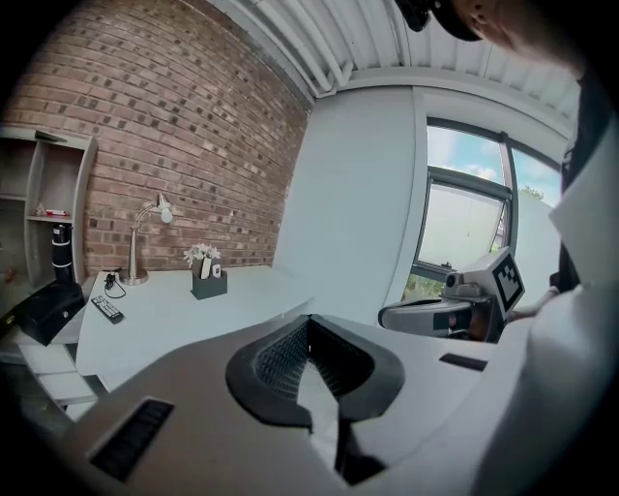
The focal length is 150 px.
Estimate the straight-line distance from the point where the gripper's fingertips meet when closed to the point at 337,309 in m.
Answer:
1.090

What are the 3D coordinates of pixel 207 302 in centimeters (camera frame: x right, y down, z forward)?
(-43.4, 24.9, 54.3)

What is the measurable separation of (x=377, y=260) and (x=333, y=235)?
0.380 meters

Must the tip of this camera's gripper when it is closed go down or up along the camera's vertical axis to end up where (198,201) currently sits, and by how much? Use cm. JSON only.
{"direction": "up", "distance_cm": 31.2}

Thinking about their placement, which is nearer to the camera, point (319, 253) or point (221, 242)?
point (221, 242)

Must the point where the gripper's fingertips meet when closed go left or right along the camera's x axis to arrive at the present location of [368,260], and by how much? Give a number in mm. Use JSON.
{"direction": "right", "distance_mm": 427}

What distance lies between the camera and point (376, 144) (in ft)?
3.155

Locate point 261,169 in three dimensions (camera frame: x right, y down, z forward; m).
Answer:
(-0.355, -0.600, 1.042)

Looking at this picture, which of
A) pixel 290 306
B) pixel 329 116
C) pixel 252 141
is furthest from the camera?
pixel 329 116

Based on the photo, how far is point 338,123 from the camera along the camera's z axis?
113.8 cm

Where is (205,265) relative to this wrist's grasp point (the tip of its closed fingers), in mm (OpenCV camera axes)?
(-471, 39, 477)

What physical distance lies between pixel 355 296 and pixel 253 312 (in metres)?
0.727

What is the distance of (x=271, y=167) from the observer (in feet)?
3.659

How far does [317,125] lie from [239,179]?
1.021 meters

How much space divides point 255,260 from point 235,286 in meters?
0.472

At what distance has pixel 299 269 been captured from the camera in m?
1.276

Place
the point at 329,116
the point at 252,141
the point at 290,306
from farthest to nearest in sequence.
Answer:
the point at 329,116 → the point at 252,141 → the point at 290,306

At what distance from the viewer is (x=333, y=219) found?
1.137 metres

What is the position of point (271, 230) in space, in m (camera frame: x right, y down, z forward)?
(-0.328, -0.144, 1.313)

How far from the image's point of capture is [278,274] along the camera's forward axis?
1196 mm

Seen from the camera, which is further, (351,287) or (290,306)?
(351,287)

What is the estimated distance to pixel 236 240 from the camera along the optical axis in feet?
3.375

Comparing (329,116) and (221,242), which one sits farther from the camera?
(329,116)

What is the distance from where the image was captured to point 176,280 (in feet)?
1.979

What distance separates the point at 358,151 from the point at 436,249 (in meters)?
1.035

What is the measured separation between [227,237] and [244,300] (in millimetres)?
511

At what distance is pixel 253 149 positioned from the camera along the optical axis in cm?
93.3
